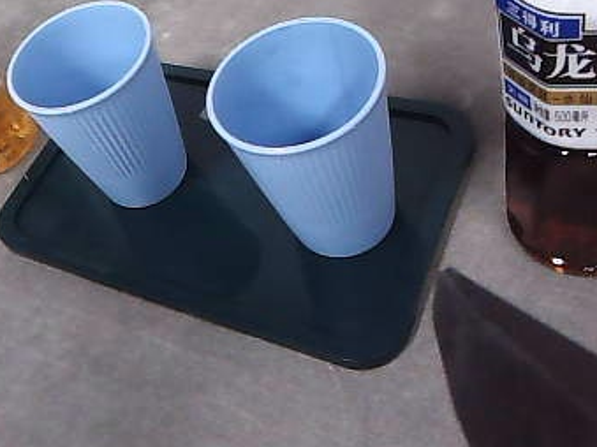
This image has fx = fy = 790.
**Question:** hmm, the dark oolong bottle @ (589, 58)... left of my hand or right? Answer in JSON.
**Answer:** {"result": "right"}

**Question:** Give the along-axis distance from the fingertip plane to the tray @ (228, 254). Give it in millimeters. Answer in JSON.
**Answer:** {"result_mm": 274}

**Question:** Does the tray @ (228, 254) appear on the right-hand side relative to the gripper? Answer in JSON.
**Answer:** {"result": true}

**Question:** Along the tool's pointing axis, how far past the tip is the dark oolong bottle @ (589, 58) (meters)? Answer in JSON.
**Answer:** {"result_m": 0.152}

